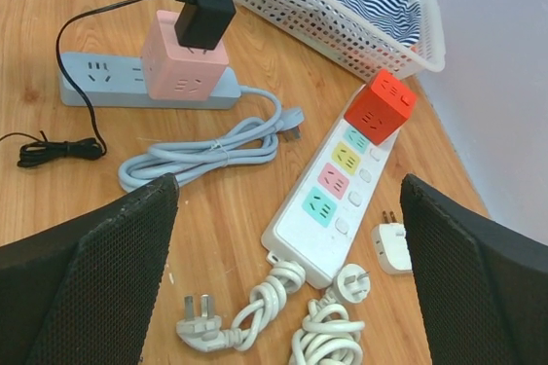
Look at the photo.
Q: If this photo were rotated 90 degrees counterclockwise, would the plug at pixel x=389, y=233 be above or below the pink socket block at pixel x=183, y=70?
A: above
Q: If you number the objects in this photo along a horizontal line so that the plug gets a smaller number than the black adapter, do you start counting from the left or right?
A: right
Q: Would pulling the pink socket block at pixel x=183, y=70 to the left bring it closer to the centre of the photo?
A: no
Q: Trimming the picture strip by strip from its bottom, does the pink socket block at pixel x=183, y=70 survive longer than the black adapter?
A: no
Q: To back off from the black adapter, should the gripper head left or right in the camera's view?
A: right
